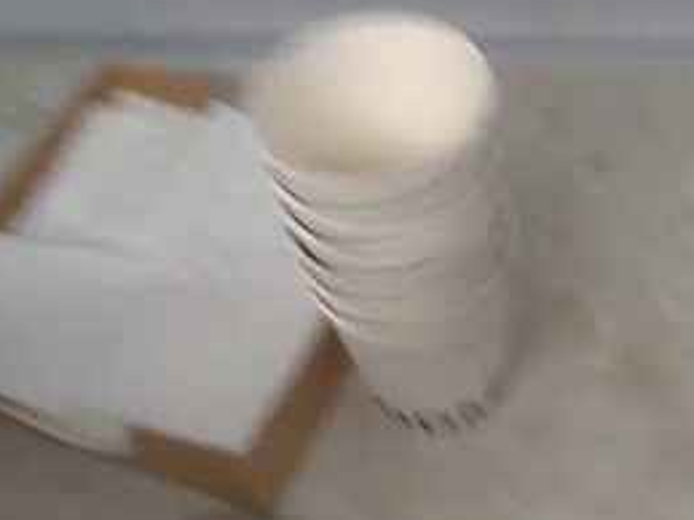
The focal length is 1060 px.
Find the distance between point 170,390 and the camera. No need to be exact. That's 49 cm.
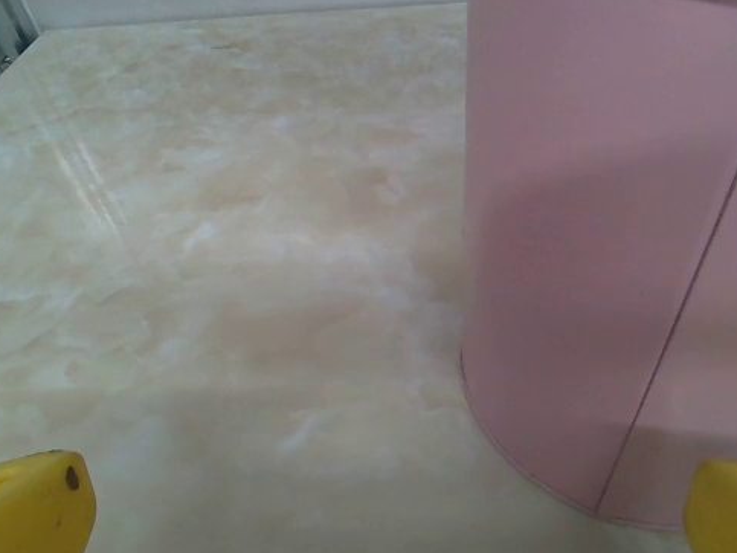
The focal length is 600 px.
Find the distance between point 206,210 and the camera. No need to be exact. That's 26 cm.
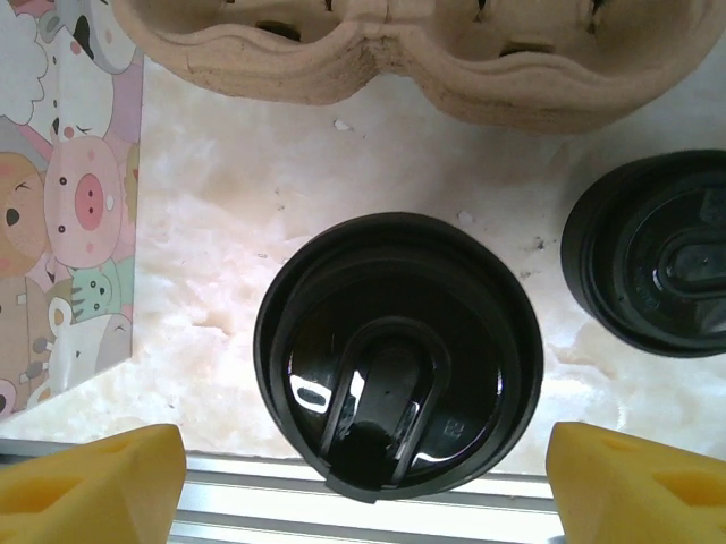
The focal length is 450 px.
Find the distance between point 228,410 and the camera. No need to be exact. That's 27 cm.
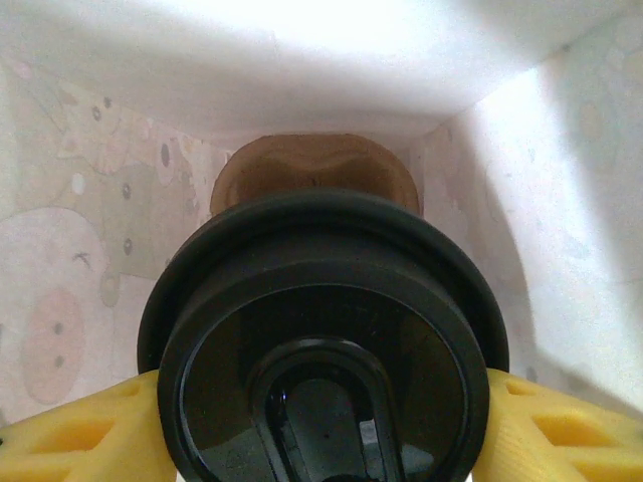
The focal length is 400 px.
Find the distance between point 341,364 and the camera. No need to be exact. That's 8 cm.
